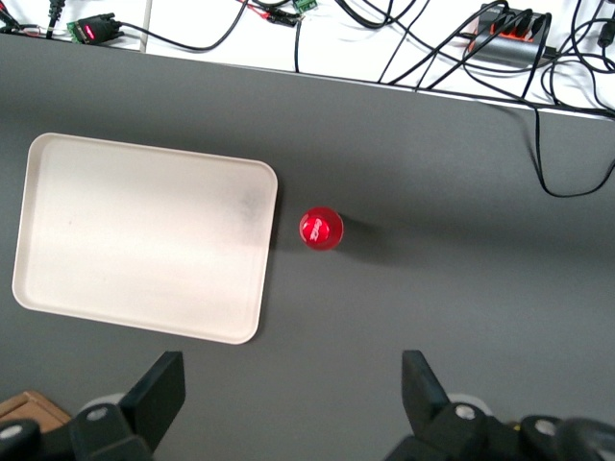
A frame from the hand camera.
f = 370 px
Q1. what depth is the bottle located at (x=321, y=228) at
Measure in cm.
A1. Approx. 35.5 centimeters.

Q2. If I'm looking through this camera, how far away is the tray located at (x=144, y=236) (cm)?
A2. Approx. 55.1 centimeters.

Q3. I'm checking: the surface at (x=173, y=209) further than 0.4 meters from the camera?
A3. Yes.

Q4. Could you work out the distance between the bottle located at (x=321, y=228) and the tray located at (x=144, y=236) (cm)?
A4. Approx. 32.5 centimeters.

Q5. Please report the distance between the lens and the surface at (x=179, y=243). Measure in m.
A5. Approx. 0.548 meters.

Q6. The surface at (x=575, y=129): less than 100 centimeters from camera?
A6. Yes.

